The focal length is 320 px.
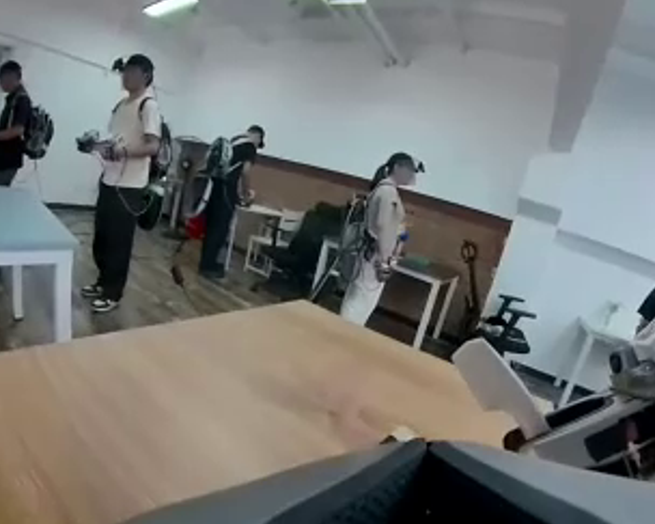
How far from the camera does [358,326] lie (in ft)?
3.114

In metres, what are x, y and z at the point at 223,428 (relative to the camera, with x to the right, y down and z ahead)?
(-0.154, 0.225, 0.431)

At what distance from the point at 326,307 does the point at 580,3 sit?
9.850ft

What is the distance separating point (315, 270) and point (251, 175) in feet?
6.653

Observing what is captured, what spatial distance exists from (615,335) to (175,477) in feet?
10.306

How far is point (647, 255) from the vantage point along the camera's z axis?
2.003 meters

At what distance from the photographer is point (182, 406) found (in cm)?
45.5

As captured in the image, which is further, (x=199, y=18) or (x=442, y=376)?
(x=199, y=18)

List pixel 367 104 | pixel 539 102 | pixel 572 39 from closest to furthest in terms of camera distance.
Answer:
pixel 572 39 < pixel 539 102 < pixel 367 104

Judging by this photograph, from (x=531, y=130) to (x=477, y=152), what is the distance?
1.887 feet

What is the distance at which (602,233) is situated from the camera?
2245mm

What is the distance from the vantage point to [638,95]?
1.966 meters

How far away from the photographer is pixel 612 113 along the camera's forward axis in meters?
2.131

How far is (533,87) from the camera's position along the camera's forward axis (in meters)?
2.583

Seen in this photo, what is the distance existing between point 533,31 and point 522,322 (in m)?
2.796

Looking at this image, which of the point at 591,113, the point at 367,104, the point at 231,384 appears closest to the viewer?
the point at 231,384

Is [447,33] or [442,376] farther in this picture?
[447,33]

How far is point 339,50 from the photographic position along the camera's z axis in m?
3.781

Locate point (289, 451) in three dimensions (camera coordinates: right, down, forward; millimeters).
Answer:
(-61, 253, 410)

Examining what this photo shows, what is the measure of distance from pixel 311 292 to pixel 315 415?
117.83 inches

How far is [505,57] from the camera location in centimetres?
272.5

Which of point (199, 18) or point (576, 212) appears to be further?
point (199, 18)

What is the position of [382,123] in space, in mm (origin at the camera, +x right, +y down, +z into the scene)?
(555, -1539, 3467)
